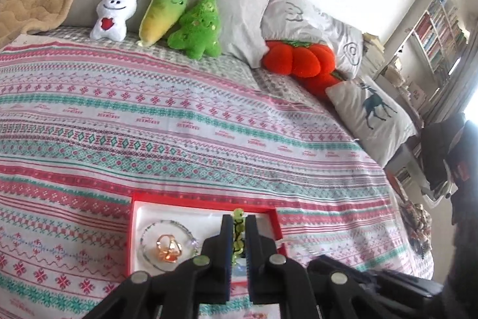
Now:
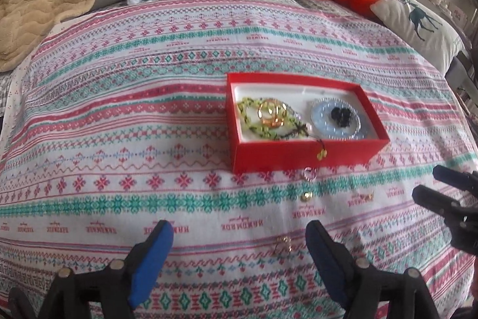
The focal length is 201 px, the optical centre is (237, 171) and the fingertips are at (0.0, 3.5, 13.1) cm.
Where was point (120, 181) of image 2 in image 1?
[34, 272]
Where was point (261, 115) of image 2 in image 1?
[157, 245]
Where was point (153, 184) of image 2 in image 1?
[61, 283]
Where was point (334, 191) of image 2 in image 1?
[225, 311]
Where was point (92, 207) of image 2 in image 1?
[13, 288]
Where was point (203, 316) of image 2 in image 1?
out of view
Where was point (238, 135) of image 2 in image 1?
[130, 264]
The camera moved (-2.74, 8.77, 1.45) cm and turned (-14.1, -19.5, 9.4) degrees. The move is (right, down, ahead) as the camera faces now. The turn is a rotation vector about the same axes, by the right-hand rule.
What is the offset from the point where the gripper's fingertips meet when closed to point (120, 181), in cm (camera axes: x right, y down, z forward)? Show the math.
Match in image 1: (34, 272)
Lens distortion: too large to triangulate
Depth by eye: about 17.4 cm
Right of the camera: about -11.6 cm
Down from the camera: about 1.0 cm
Offset = (right, down, depth) - fingertips = (-11.6, 1.0, 17.4) - (0.0, 3.5, 13.1) = (-11.6, -2.5, 4.3) cm
Between the fingers? no
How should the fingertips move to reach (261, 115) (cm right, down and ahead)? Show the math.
Match in image 1: (157, 245)
Lens distortion: too large to triangulate
Depth by eye: about 19.0 cm
Right of the camera: about 2.3 cm
Down from the camera: about -5.5 cm
Offset = (right, down, depth) - fingertips = (2.3, -5.5, 19.0) - (0.0, 3.5, 13.1) = (2.3, -9.0, 5.9) cm
Between the fingers? no
